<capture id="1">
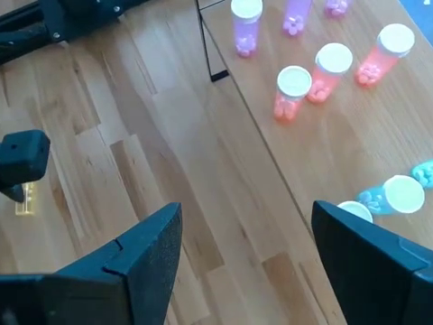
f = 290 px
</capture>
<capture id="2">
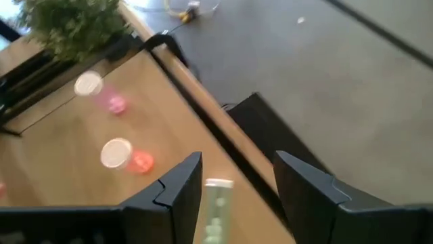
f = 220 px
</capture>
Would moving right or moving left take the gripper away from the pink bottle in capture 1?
left
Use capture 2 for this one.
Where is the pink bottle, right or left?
left
